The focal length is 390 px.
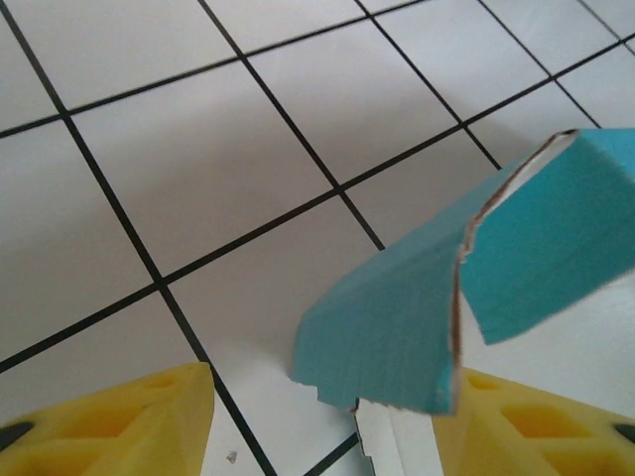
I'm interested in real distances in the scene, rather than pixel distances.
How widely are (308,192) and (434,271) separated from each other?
0.138 m

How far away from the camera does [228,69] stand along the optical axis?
8.79 inches

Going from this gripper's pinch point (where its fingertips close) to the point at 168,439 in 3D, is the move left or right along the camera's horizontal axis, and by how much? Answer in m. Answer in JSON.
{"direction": "left", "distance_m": 0.027}

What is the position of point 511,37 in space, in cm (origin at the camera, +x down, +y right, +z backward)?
(-15.3, 14.7, -29.2)

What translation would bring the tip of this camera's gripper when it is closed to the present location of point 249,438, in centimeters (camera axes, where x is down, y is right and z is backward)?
(4.5, -2.8, -6.2)

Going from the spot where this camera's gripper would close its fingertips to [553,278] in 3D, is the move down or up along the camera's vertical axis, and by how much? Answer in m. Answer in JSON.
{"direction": "up", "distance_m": 0.027}

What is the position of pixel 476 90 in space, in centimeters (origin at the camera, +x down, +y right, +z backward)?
(-10.0, 10.8, -26.1)

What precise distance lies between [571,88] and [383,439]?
0.279m

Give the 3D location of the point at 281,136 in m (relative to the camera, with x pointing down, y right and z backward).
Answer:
(-0.057, -0.019, -0.214)

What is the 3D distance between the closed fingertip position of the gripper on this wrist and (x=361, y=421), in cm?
8.6

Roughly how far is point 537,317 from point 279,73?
0.201 meters

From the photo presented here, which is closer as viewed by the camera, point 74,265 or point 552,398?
point 552,398

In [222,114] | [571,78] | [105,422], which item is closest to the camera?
[105,422]

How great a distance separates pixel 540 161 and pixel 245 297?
0.429 ft

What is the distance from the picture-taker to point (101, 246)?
0.563 ft

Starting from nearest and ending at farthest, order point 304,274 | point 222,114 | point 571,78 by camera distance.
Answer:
point 304,274 < point 222,114 < point 571,78

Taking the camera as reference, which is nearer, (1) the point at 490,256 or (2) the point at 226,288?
(1) the point at 490,256

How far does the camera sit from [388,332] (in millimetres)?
84

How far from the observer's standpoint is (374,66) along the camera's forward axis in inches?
9.81

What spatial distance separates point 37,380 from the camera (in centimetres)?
14.8

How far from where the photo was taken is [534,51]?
292 millimetres

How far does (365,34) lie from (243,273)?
0.183 metres

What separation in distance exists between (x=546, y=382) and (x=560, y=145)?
159 millimetres

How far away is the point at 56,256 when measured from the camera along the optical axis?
0.166 meters

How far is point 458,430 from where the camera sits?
0.077 meters

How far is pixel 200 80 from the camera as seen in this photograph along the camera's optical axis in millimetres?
216

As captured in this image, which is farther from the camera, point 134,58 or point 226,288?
point 134,58
